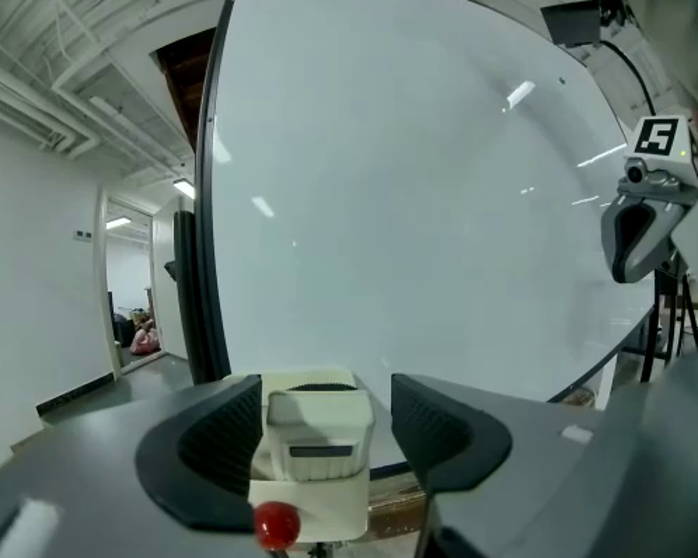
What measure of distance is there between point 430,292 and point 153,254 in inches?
132.74

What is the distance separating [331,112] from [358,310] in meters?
0.220

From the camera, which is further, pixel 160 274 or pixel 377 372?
pixel 160 274

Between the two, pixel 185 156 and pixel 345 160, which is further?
pixel 185 156

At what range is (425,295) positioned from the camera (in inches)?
8.48

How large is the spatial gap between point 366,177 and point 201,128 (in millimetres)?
205

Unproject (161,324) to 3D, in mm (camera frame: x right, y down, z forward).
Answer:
(-2499, 628, 2187)

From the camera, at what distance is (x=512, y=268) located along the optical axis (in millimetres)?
232

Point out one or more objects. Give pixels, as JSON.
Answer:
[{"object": "white eraser", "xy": [318, 415]}, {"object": "cream holder box", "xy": [316, 492]}, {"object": "red knob", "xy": [276, 526]}]

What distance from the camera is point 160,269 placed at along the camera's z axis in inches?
83.85

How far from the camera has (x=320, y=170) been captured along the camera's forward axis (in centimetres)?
20.0

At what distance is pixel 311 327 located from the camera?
0.199 meters

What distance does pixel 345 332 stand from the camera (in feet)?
0.667

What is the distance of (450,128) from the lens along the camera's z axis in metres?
0.223

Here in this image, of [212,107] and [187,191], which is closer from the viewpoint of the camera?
[212,107]

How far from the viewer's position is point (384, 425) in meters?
0.208

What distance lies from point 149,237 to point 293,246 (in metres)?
3.413

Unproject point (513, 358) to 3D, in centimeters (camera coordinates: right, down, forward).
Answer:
(21.5, 10.1, 23.3)
